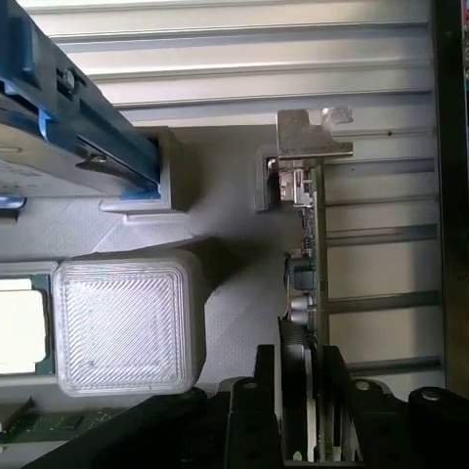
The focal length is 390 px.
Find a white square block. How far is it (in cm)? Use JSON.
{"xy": [128, 322], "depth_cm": 7.4}
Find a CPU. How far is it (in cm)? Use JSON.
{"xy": [1, 332], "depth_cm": 19.6}
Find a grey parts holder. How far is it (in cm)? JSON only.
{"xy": [221, 293], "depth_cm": 21.5}
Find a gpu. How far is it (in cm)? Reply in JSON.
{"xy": [306, 283], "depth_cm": 14.5}
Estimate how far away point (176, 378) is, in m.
0.07
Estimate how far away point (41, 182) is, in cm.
15.5
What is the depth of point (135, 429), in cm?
8.3
